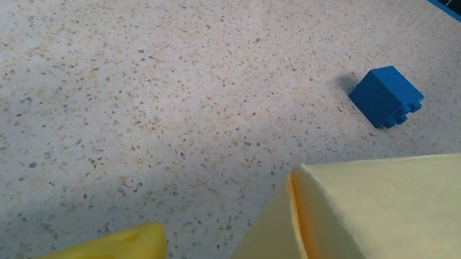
<question>If this photo were cropped to just its right half, would most of the blue block at (385, 97) survive the crop?</question>
<answer>yes</answer>
<question>To get the blue block at (385, 97) closer to the gripper, should someone slide it right or left in the camera image?</question>
<answer>left</answer>
